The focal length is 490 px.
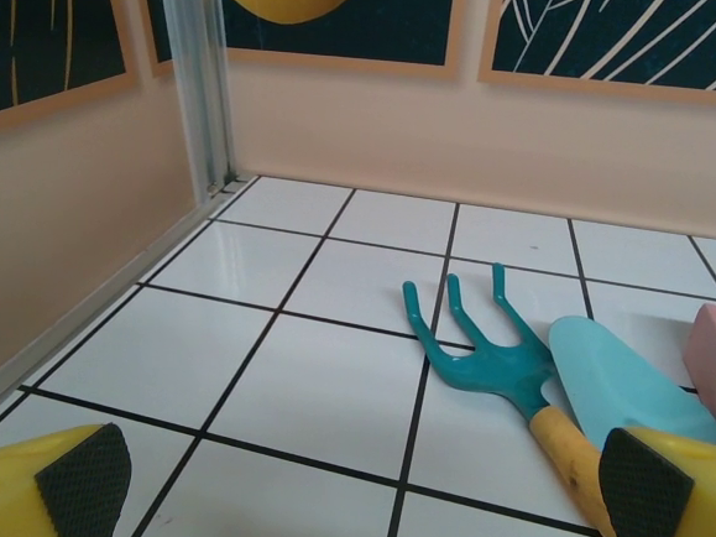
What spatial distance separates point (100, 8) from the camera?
0.367 m

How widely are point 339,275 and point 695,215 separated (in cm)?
34.3

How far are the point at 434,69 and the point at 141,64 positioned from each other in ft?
0.844

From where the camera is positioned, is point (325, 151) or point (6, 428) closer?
point (6, 428)

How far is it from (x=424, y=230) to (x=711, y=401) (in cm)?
23.0

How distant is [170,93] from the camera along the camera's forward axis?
0.461 m

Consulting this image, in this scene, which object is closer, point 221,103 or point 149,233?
point 149,233

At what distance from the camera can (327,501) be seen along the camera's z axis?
0.685 ft

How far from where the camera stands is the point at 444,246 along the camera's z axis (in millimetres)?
393

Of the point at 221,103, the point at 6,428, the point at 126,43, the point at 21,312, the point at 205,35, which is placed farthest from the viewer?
the point at 221,103

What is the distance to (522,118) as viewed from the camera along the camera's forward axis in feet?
1.459

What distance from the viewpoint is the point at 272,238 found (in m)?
0.396

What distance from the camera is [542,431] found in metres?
0.233

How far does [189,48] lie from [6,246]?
0.834 ft

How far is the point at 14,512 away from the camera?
6.5 centimetres

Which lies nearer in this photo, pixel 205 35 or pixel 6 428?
pixel 6 428

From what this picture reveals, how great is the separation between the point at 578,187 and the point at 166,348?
1.271 feet

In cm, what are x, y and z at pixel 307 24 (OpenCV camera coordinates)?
(-4.7, -22.6, 45.1)

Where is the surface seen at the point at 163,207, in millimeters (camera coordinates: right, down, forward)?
(-185, -58, 464)

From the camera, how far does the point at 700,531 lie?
67 millimetres

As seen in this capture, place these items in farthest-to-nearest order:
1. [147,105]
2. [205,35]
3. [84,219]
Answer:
1. [205,35]
2. [147,105]
3. [84,219]

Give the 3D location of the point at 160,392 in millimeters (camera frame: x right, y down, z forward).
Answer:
(-104, 65, 256)

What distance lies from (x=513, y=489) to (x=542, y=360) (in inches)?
3.25
